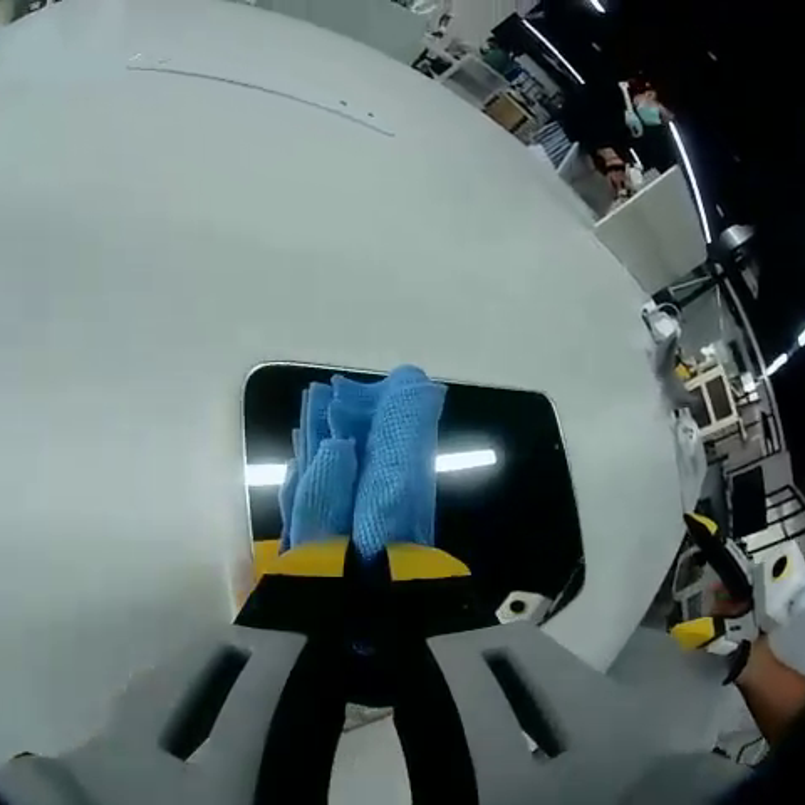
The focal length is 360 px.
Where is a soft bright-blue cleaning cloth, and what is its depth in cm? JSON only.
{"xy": [361, 478], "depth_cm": 12.0}
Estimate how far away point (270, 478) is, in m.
0.135
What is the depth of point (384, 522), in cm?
10.6
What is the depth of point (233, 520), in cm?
12.3
